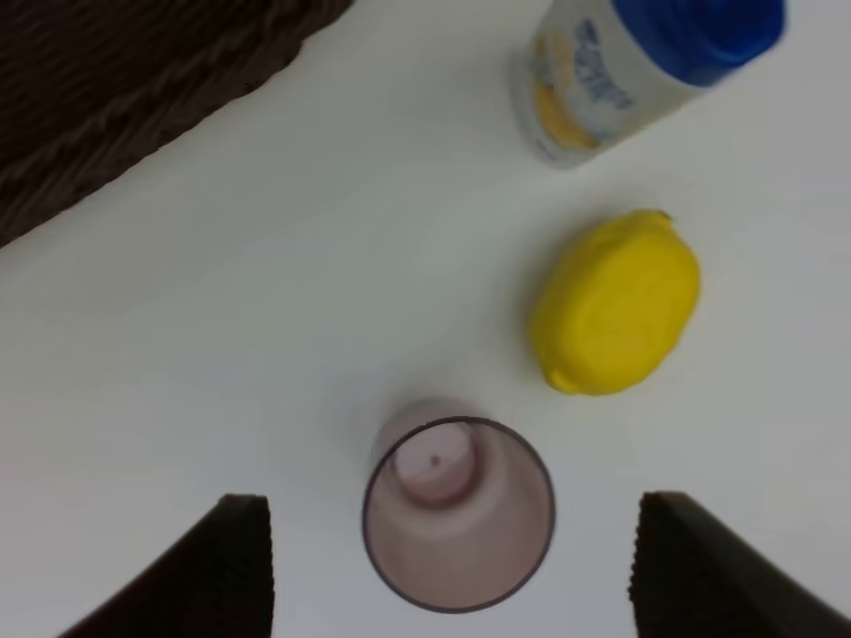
1. If a bug swapped left and right in a detector, which object would it wrongly call the right one, the translucent pinkish plastic tumbler or the lemon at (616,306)?
the translucent pinkish plastic tumbler
2. If I tell you to grab whichever is farther left in the image, which do you take, the translucent pinkish plastic tumbler or the lemon?
the translucent pinkish plastic tumbler
